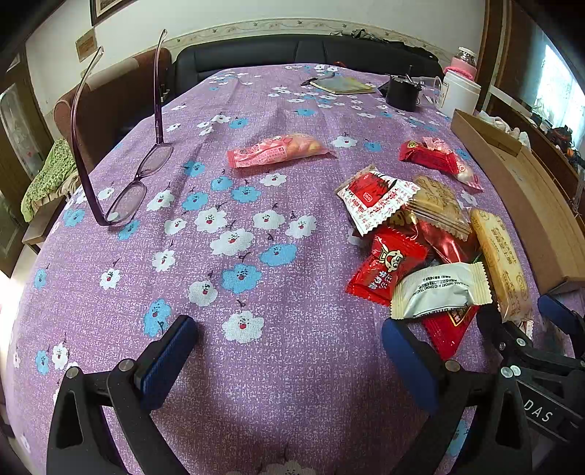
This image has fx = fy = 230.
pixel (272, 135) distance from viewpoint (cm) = 21.7
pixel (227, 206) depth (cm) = 16.1
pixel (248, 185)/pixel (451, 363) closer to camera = pixel (451, 363)
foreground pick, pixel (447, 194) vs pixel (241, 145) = pixel (447, 194)
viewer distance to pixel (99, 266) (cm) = 12.9
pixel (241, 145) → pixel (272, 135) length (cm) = 3.7
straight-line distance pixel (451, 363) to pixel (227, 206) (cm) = 16.5
